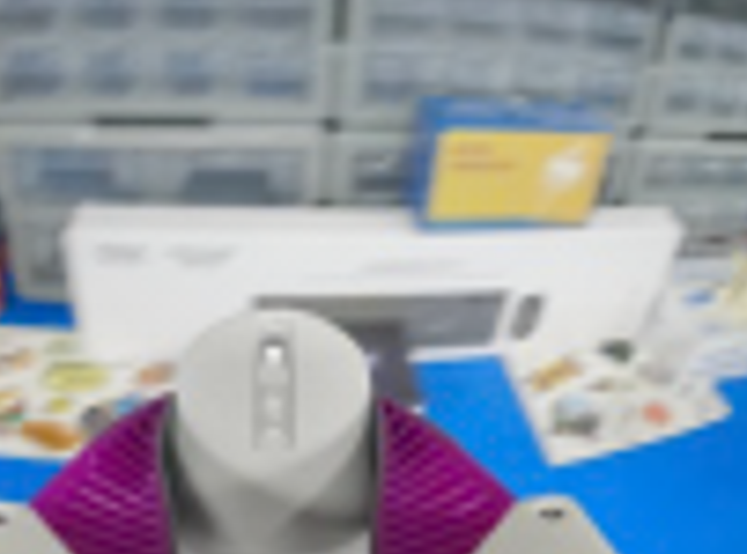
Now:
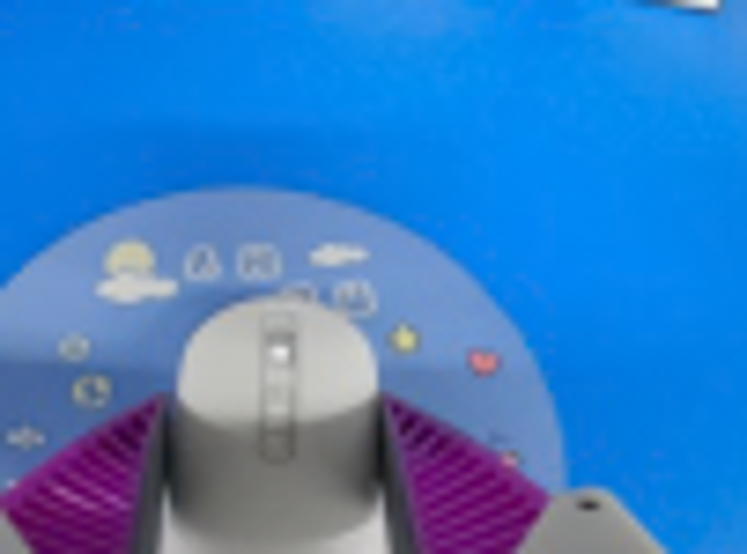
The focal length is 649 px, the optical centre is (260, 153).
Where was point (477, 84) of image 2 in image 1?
hidden
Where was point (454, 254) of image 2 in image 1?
out of view
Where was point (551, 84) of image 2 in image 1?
hidden
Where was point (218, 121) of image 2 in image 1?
out of view
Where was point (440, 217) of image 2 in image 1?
out of view
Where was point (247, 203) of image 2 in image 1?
out of view
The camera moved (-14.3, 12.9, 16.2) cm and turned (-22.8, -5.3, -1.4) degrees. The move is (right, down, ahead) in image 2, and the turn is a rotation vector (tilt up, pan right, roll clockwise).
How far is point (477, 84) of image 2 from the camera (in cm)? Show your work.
Match in image 1: hidden, so can't triangulate
Depth by eye ~ 29.9 cm
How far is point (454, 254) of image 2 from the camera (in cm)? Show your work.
Match in image 1: out of view, so can't triangulate
Depth by eye ~ 24.1 cm
